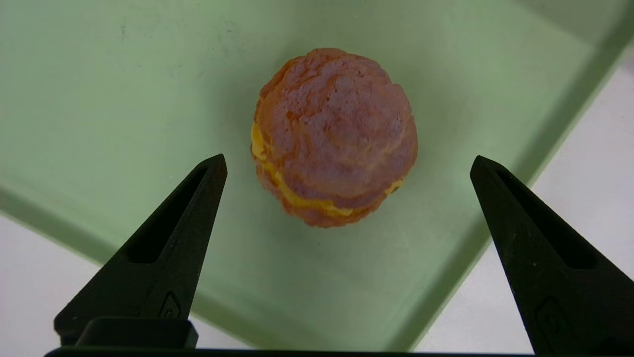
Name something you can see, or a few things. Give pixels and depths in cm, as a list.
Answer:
- brown cream puff (334, 134): 11.1 cm

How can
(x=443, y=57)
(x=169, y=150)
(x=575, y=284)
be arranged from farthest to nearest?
(x=169, y=150), (x=443, y=57), (x=575, y=284)

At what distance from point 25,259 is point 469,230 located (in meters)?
0.27

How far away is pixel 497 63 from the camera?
0.16 m

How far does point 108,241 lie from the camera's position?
19.3cm

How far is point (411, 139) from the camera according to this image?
0.417 feet

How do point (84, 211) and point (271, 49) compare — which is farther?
point (84, 211)

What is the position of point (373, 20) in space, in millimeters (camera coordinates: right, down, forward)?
(26, -79, 158)

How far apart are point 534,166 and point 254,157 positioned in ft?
0.46

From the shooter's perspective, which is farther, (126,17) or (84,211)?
(84,211)

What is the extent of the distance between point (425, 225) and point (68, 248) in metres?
0.21

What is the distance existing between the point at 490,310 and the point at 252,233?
0.14 metres

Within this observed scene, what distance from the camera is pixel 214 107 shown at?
173 mm

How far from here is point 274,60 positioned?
166 millimetres

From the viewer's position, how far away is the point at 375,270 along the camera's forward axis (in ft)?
0.60

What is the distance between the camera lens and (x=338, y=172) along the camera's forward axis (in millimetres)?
117

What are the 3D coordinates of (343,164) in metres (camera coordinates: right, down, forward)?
(0.009, -0.006, 0.115)

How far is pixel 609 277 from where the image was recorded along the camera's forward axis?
7.0 centimetres
